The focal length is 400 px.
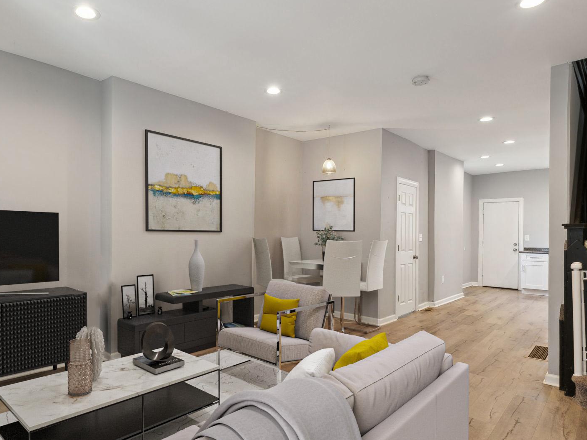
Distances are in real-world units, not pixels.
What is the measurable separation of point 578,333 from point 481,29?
2332 mm

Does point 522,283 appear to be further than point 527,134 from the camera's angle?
Yes

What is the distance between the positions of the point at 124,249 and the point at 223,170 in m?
1.57

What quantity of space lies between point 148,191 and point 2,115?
1.36m

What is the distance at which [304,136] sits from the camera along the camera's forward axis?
20.2 feet

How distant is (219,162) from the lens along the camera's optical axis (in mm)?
4611

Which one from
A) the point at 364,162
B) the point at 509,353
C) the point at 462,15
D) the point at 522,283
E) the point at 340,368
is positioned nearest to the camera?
the point at 340,368

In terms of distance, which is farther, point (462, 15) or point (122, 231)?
point (122, 231)

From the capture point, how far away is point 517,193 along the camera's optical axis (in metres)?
9.52

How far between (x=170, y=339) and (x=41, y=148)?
7.00 ft

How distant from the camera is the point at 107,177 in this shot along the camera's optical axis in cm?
357

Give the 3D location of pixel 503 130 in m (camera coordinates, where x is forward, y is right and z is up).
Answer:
(5.91, 2.80, 1.21)

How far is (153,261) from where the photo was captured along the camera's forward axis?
390cm

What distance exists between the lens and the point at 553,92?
3752 millimetres

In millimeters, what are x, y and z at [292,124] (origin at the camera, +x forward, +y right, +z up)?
(5418, -44, 1264)

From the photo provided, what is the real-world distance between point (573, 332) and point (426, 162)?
4234mm

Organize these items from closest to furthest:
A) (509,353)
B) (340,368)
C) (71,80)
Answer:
(340,368) → (71,80) → (509,353)

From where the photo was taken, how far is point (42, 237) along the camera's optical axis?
119 inches

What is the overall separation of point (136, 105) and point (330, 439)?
3.60m

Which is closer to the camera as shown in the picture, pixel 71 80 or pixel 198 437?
pixel 198 437

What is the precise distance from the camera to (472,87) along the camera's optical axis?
4172mm

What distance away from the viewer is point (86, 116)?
356 cm

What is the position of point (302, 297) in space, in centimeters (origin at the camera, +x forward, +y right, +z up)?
(338, 6, -65)
